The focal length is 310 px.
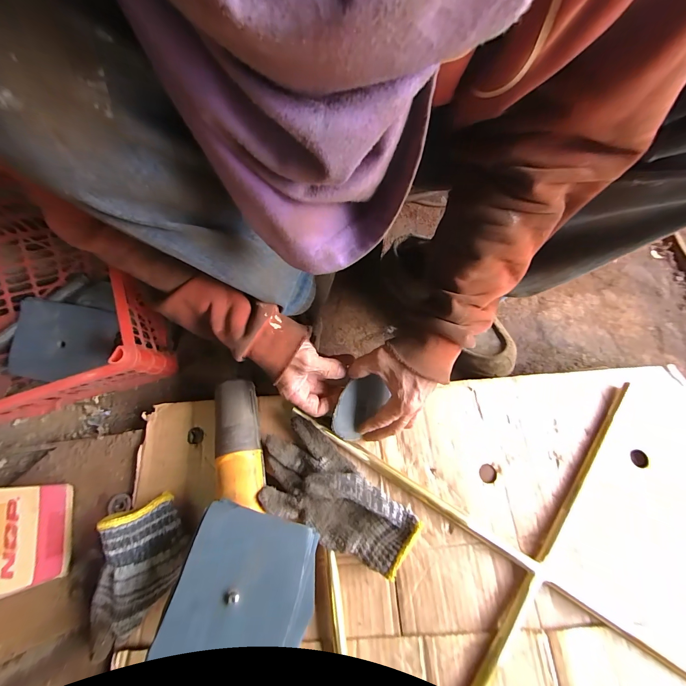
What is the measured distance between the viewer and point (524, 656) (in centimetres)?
35.2

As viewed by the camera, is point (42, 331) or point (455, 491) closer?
point (455, 491)

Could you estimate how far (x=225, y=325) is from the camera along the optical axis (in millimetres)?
349

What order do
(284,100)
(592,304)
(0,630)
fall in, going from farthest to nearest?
(592,304) → (0,630) → (284,100)

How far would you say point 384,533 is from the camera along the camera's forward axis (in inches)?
15.24

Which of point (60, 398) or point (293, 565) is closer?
point (293, 565)

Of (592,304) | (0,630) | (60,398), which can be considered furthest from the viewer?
(592,304)

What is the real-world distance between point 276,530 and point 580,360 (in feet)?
1.815

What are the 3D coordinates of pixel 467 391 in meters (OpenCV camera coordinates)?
(0.191, 0.074, 0.477)

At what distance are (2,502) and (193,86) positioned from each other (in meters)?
0.453

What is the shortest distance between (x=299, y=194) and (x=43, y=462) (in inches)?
20.79

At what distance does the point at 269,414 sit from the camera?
1.504 ft

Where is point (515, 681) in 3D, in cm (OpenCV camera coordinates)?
(19.1, 37.4, 34.3)

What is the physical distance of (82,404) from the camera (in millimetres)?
482

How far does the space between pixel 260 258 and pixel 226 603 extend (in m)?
0.338

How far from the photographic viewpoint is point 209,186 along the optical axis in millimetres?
210

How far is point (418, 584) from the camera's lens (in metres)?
0.380

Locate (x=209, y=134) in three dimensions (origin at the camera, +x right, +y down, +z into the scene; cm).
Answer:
(-6.2, -9.7, 14.5)

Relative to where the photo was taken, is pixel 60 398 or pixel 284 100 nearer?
pixel 284 100

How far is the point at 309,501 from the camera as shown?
0.390m

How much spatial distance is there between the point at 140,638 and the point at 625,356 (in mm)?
823

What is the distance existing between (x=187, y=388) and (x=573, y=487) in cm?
58.9

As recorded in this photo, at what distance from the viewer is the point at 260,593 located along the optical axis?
0.998 feet
